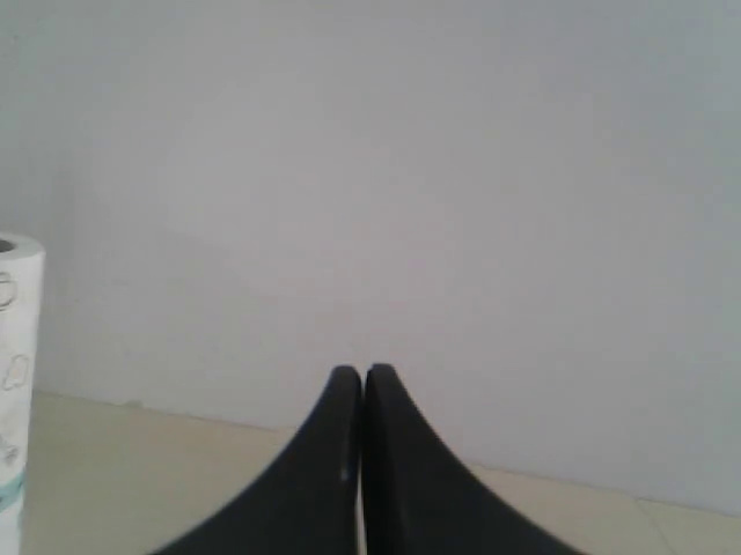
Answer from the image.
how far from the roll at 21,254 are the gripper tips right now
Tell me briefly. Answer: That's about 33.1 centimeters.
